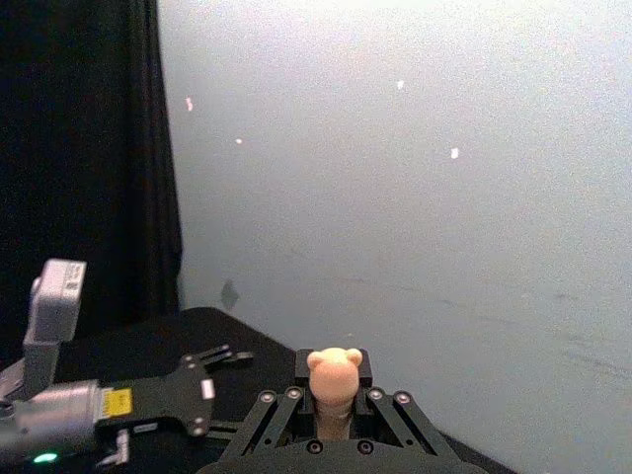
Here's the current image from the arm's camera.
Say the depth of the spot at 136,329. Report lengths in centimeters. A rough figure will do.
About 78 cm.
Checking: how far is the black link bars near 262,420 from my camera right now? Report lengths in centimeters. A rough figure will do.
Maybe 12 cm.
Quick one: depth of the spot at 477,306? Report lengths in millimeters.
Approximately 465 mm.
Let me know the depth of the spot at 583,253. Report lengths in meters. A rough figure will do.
0.38 m or so.
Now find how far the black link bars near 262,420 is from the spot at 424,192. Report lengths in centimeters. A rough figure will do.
The distance is about 42 cm.
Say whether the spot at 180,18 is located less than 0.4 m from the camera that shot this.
no
